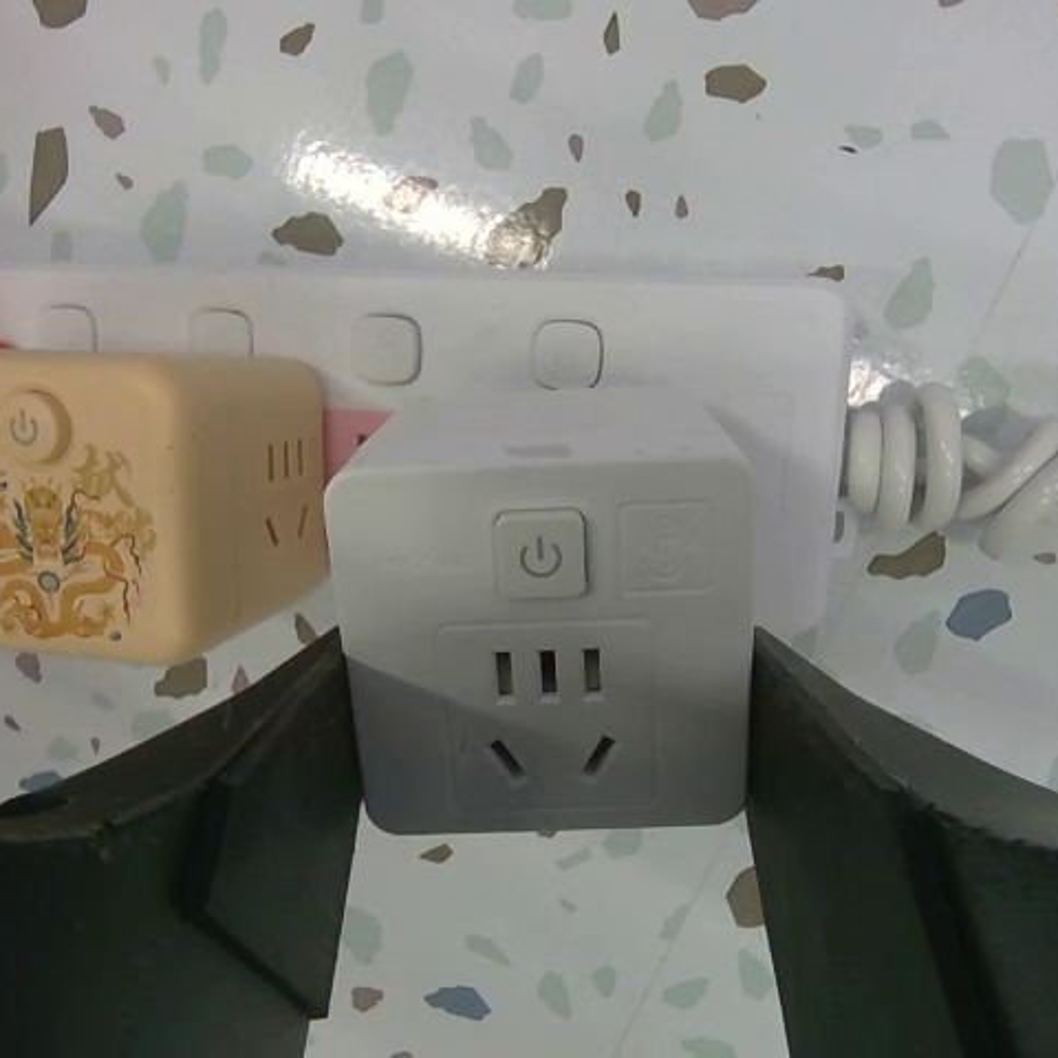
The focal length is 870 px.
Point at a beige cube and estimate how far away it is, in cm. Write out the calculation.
Position in the image: (126, 505)
Endpoints: (121, 355), (121, 660)
Apparent size = 660 − 355 = 305 px
Actual size ≈ 5.4 cm
Depth = focal length × actual size / apparent size = 870 × 5.4 / 305 = 15.4 cm
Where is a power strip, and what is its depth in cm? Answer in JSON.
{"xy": [757, 351], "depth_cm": 18.5}
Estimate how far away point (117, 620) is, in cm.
15.6
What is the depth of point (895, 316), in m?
0.208
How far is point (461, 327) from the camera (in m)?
0.195
